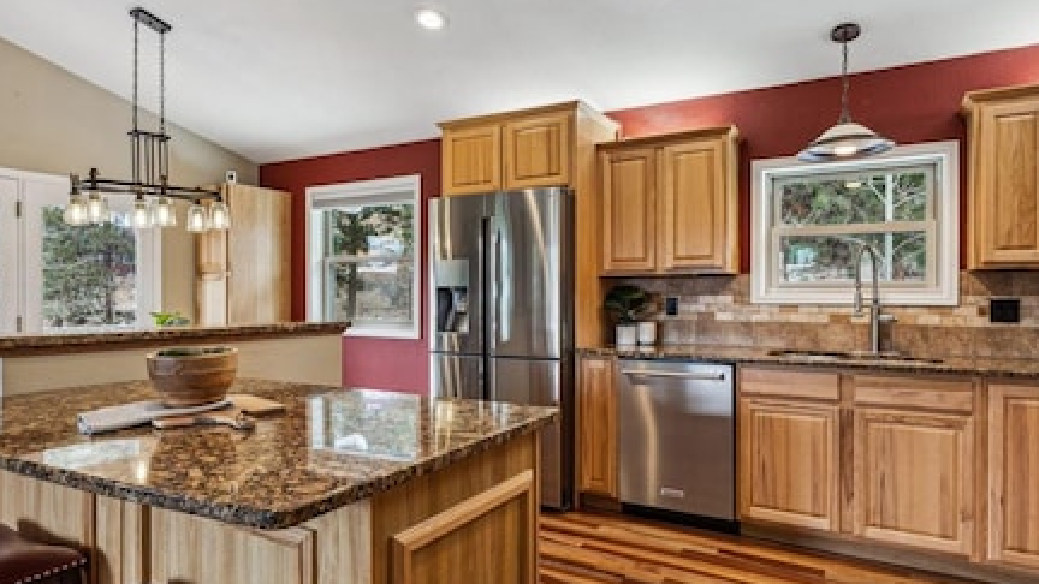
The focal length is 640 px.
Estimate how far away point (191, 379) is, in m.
1.636
